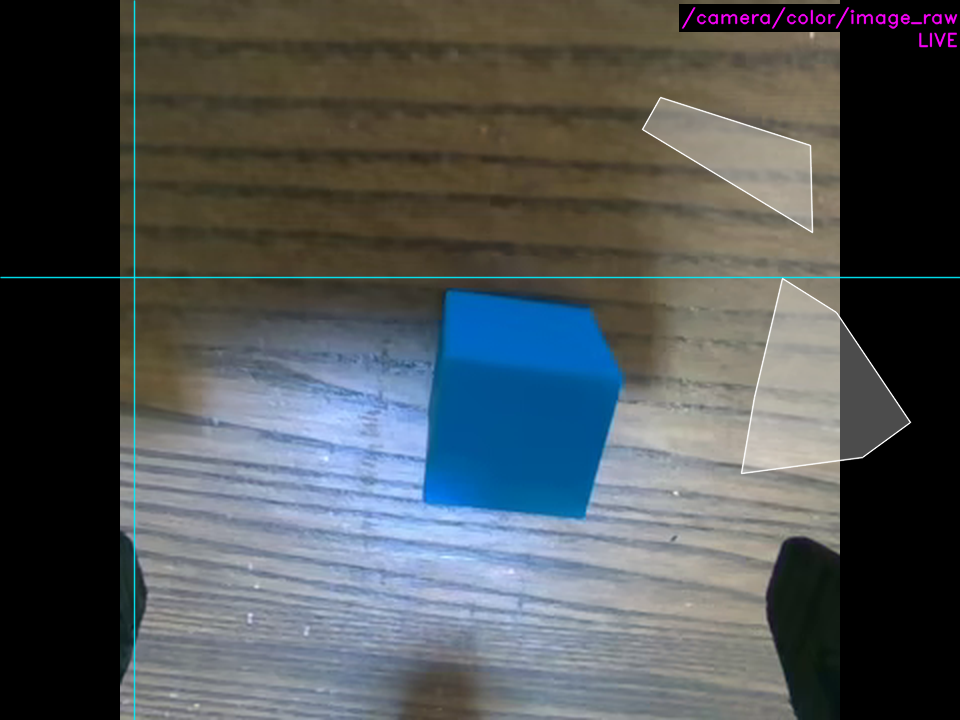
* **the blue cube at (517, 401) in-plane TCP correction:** right 8 mm, then up 25 mm
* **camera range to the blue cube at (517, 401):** 95 mm
